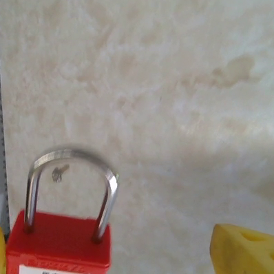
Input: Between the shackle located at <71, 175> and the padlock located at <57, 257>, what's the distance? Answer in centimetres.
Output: Around 36.4 centimetres.
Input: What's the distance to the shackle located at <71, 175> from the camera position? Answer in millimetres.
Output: Looks like 446 millimetres.
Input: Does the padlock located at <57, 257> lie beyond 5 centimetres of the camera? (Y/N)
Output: Y
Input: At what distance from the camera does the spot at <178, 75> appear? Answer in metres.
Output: Roughly 0.311 metres from the viewpoint.
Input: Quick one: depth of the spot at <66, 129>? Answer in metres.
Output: The camera is 0.446 metres from the spot at <66, 129>.
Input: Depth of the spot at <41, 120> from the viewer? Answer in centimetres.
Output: Approximately 49.4 centimetres.
